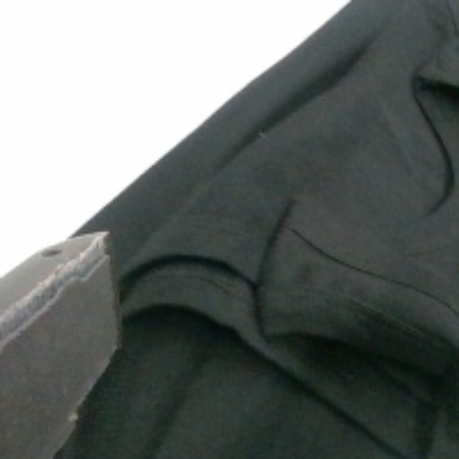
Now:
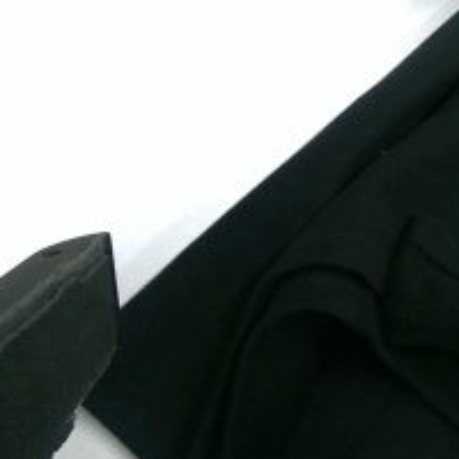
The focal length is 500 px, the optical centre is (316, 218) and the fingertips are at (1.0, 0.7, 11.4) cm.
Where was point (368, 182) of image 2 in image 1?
[242, 166]
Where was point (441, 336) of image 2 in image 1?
[316, 322]
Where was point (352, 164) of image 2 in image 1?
[237, 147]
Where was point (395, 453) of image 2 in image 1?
[275, 442]
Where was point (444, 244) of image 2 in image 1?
[324, 226]
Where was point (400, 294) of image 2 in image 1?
[274, 282]
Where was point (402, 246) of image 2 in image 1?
[280, 231]
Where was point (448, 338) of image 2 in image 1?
[323, 324]
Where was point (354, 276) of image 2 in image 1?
[220, 266]
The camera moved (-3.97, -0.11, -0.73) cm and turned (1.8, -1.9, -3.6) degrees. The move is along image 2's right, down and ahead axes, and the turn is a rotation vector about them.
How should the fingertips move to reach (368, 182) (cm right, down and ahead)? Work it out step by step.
Same point in image 1: (242, 166)
Lens distortion: small
Without the rotation = (242, 166) rotated by (-1.8, 1.9, 3.6) degrees = (262, 178)
Shift in x = 262 - 368 = -106 px
Pixels from centre = 262 - 316 = -54 px
Depth = (focal length * move right - pixels from centre * move ahead) / shift = (500 * (-3.97) - (-54) * (-0.73)) / (-106) = (-1985 - 39.42) / (-106) = -2024.42 / (-106) = 19.1 cm
Right of the camera = (x - centre x) * depth / focal length = (368 - 316) * 19.1 / 500 = 2.0 cm
Down from the camera = (y - centre y) * depth / focal length = (182 - 218) * 19.1 / 500 = -1.4 cm
From the fingertips = (right, down, depth) - fingertips = (2.0, -1.4, 19.1) - (1.0, 0.7, 11.4) = (1.0, -2.1, 7.7) cm
Between the fingers? no
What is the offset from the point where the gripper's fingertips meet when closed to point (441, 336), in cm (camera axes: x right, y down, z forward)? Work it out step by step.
Same point in image 1: (316, 322)
Lens distortion: small
Without the rotation = (316, 322) rotated by (-1.8, 1.9, 3.6) degrees = (326, 339)
Shift in x = 326 - 441 = -115 px
Pixels from centre = 326 - 316 = 10 px
Depth = (focal length * move right - pixels from centre * move ahead) / shift = (500 * (-3.97) - 10 * (-0.73)) / (-115) = (-1985 - (-7.3)) / (-115) = -1977.7 / (-115) = 17.2 cm
Right of the camera = (x - centre x) * depth / focal length = (441 - 316) * 17.2 / 500 = 4.3 cm
Down from the camera = (y - centre y) * depth / focal length = (336 - 218) * 17.2 / 500 = 4.1 cm
From the fingertips = (right, down, depth) - fingertips = (4.3, 4.1, 17.2) - (1.0, 0.7, 11.4) = (3.3, 3.4, 5.8) cm
Between the fingers? no
